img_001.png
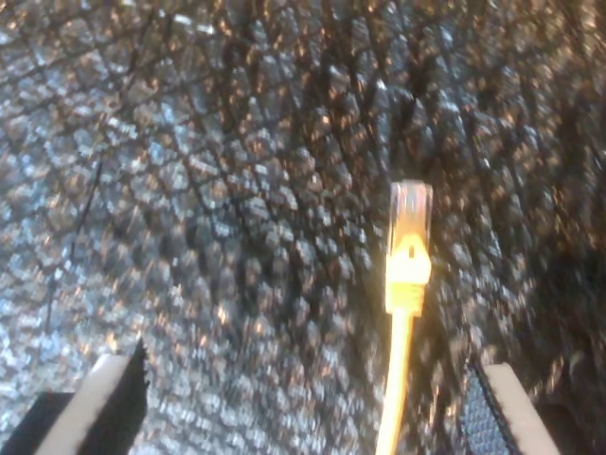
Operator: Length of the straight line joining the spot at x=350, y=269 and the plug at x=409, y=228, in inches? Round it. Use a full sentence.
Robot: Measured point to point, the spot at x=350, y=269 and the plug at x=409, y=228 are 1 in apart.
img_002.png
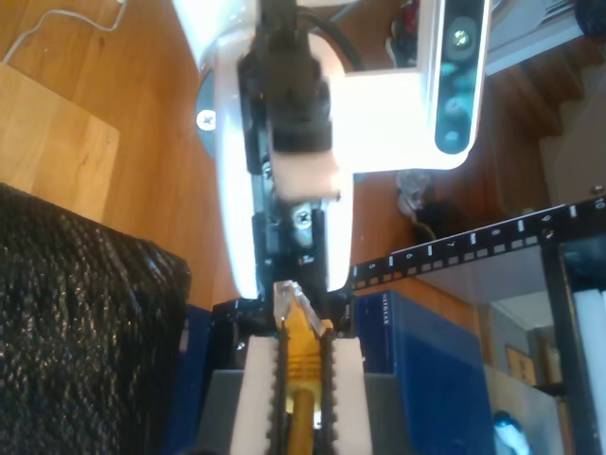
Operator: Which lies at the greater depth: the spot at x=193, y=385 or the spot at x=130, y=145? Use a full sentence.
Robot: Looking at the spot at x=193, y=385 and the spot at x=130, y=145, the one further back is the spot at x=130, y=145.
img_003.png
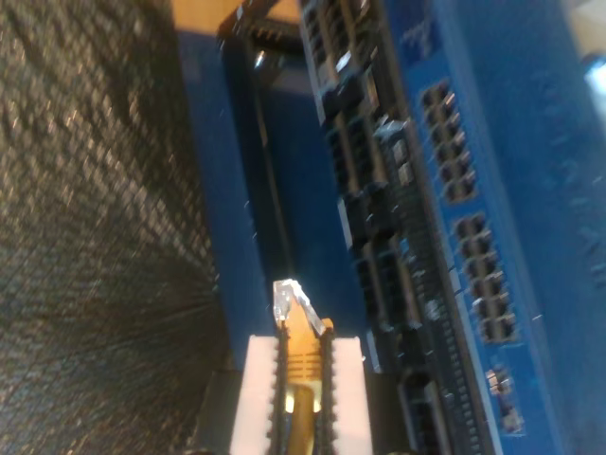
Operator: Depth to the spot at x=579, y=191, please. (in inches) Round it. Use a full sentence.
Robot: The image puts the spot at x=579, y=191 at a depth of 18 in.
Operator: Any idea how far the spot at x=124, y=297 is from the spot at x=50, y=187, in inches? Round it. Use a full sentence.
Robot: The distance of the spot at x=124, y=297 from the spot at x=50, y=187 is about 4 in.
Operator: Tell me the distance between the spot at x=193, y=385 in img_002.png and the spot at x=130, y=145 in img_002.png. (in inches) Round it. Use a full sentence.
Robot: As the crow flies, the spot at x=193, y=385 in img_002.png to the spot at x=130, y=145 in img_002.png is 47 in.
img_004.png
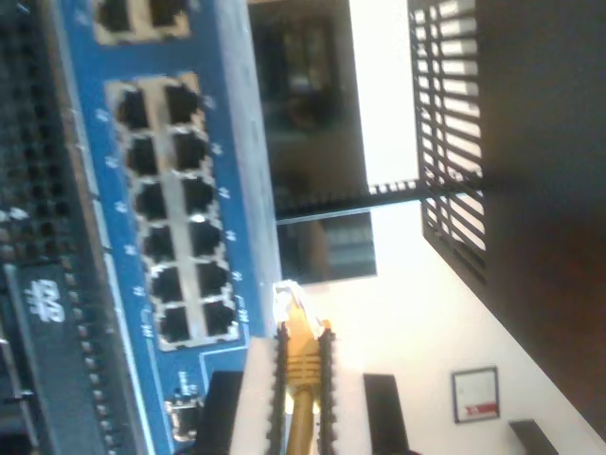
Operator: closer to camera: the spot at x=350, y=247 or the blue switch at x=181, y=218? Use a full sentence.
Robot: Between the spot at x=350, y=247 and the blue switch at x=181, y=218, the one more in the foreground is the blue switch at x=181, y=218.
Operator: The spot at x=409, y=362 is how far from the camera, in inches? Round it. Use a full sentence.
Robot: Measured from the camera, the spot at x=409, y=362 is 139 in away.
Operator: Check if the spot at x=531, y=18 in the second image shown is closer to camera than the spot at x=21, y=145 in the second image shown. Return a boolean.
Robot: false
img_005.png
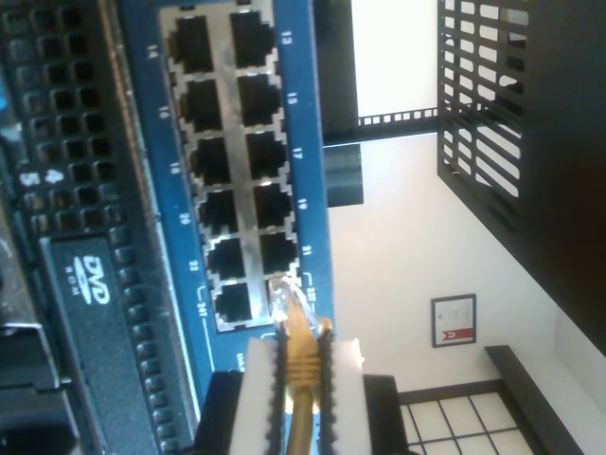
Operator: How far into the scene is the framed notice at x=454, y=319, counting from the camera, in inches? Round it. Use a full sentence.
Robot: The camera sees the framed notice at x=454, y=319 at a depth of 158 in.
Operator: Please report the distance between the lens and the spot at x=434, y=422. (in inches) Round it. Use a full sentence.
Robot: The z-distance from the camera to the spot at x=434, y=422 is 150 in.
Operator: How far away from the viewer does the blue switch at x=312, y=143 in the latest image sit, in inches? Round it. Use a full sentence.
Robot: The estimated depth of the blue switch at x=312, y=143 in the latest image from the camera is 6 in.
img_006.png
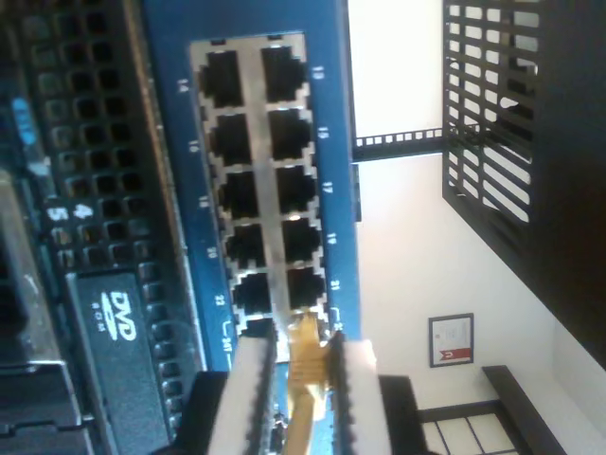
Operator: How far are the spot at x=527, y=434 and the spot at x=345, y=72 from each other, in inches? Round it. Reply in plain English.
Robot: Straight-line distance, the spot at x=527, y=434 to the spot at x=345, y=72: 150 in.
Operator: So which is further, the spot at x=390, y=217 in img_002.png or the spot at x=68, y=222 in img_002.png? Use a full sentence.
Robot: Comparing the spot at x=390, y=217 in img_002.png with the spot at x=68, y=222 in img_002.png, the object at greater depth is the spot at x=390, y=217 in img_002.png.
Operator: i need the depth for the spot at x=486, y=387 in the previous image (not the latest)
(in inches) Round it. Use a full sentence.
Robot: The image puts the spot at x=486, y=387 in the previous image (not the latest) at a depth of 160 in.
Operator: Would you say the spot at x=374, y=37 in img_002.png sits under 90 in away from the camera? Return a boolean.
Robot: false
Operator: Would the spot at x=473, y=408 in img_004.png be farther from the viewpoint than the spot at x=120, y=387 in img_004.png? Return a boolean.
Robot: true
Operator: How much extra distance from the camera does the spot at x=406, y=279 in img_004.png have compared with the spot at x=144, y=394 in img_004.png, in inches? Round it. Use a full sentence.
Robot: Measured from the camera, the spot at x=406, y=279 in img_004.png sits behind the spot at x=144, y=394 in img_004.png by 124 in.
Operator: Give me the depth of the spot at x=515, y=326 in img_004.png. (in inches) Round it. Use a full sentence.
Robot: The distance between the lens and the spot at x=515, y=326 in img_004.png is 15 in.
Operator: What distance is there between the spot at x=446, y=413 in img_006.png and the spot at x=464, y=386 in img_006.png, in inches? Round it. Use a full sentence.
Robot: The Euclidean distance from the spot at x=446, y=413 in img_006.png to the spot at x=464, y=386 in img_006.png measures 10 in.
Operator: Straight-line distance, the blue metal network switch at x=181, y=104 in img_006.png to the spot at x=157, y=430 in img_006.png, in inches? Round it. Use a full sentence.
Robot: In the real scene, the blue metal network switch at x=181, y=104 in img_006.png and the spot at x=157, y=430 in img_006.png are separated by 3 in, point to point.
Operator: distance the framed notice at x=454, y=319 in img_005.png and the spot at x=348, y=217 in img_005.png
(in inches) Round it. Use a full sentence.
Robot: The 3D distance between the framed notice at x=454, y=319 in img_005.png and the spot at x=348, y=217 in img_005.png comes to 49 in.
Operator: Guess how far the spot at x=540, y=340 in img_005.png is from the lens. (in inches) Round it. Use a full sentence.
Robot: The camera sees the spot at x=540, y=340 in img_005.png at a depth of 159 in.
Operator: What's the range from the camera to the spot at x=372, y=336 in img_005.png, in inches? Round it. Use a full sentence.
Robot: Relative to the camera, the spot at x=372, y=336 in img_005.png sits at a depth of 148 in.
